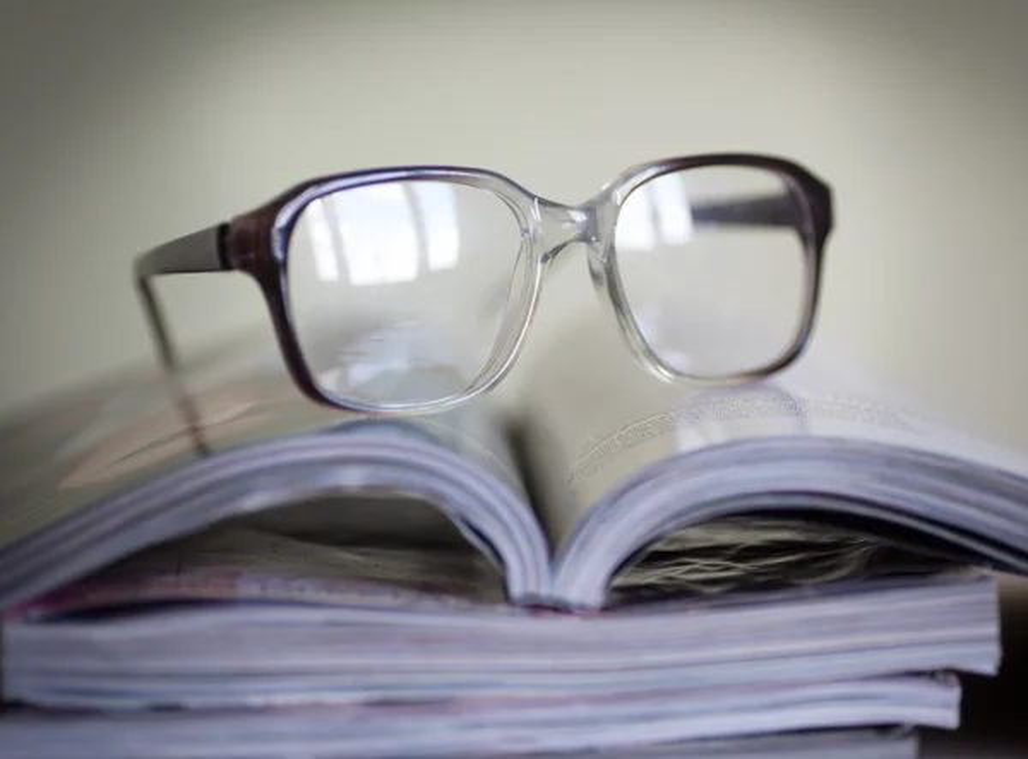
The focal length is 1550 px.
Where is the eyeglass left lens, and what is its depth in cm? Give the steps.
Position in the image: (403, 288)
Edges: (305, 358), (513, 211)
Apparent size = sqrt((513 - 305)**2 + (358 - 211)**2) = 255 px
Physical size ~ 5.9 cm
Depth = focal length * physical size / apparent size = 1550 * 5.9 / 255 = 35.9 cm
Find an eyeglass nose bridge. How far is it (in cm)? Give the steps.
Position in the image: (564, 228)
Edges: (538, 239), (597, 215)
Apparent size = sqrt((597 - 538)**2 + (239 - 215)**2) = 64 px
Physical size ~ 1.5 cm
Depth = focal length * physical size / apparent size = 1550 * 1.5 / 64 = 36.3 cm
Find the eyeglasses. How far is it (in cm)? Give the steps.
Position in the image: (496, 242)
Edges: (141, 293), (819, 257)
Apparent size = sqrt((819 - 141)**2 + (293 - 257)**2) = 679 px
Physical size ~ 16.0 cm
Depth = focal length * physical size / apparent size = 1550 * 16.0 / 679 = 36.5 cm
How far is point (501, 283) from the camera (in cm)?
36.5
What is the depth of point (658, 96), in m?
0.451
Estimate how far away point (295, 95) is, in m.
0.438
